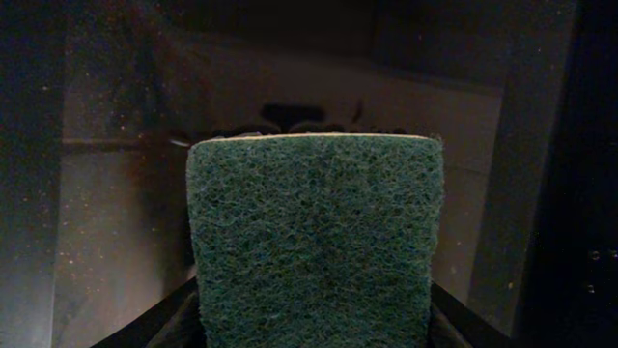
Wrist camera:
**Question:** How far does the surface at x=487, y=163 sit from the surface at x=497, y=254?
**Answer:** About 0.030 m

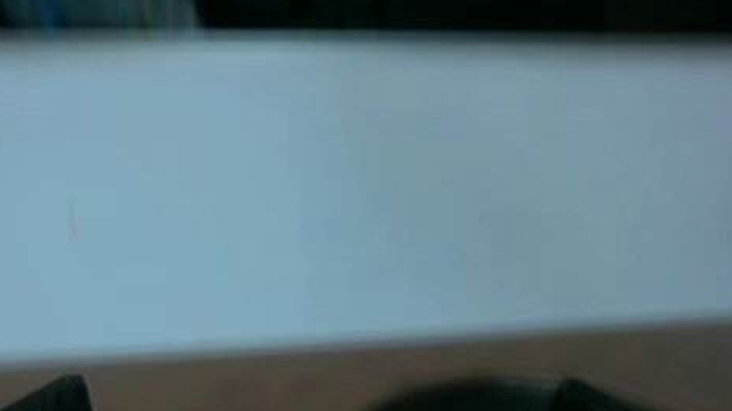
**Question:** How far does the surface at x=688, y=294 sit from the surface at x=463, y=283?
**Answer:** About 0.358 m

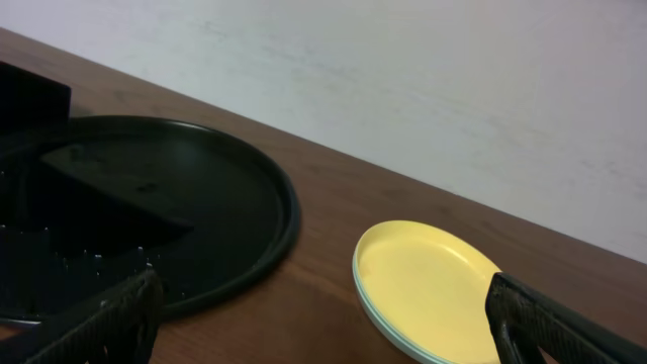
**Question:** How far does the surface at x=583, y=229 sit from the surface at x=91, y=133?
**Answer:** About 0.804 m

